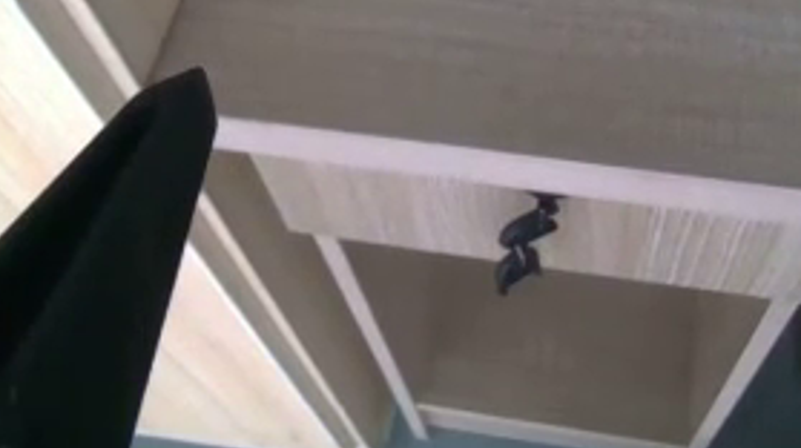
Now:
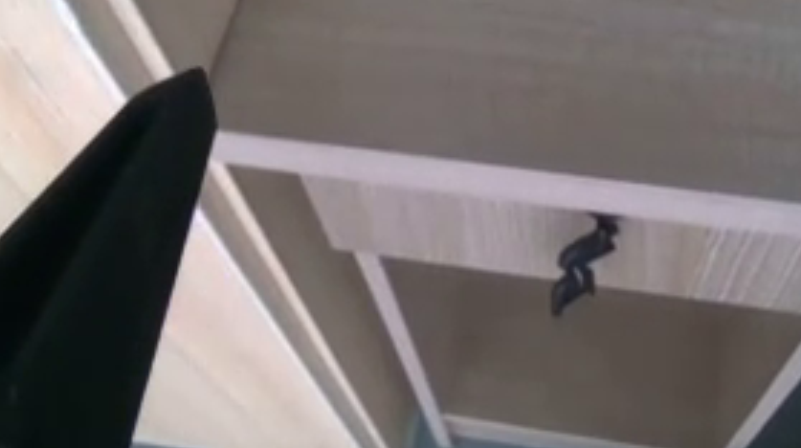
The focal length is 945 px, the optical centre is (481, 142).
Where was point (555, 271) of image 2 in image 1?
[498, 250]
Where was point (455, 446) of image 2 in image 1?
[431, 437]
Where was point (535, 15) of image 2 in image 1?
out of view
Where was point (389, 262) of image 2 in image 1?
[347, 245]
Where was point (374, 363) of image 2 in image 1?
[344, 350]
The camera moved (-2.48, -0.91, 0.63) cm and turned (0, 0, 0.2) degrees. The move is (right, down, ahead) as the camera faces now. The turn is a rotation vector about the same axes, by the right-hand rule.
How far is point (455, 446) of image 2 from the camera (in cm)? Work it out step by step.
In image 1: (431, 437)
Lens distortion: small
With the camera's turn undone = (431, 437) rotated by (0, 0, -0.2) degrees = (432, 437)
Shift in x = 432 - 455 = -23 px
Pixels from centre = 432 - 481 = -49 px
Depth = (focal length * move right - pixels from centre * move ahead) / shift = (945 * (-2.48) - (-49) * 0.63) / (-23) = (-2343.6 - (-30.87)) / (-23) = -2312.73 / (-23) = 100.6 cm
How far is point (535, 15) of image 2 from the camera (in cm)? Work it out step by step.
In image 1: out of view, so can't triangulate
Depth by eye ≈ 41.3 cm
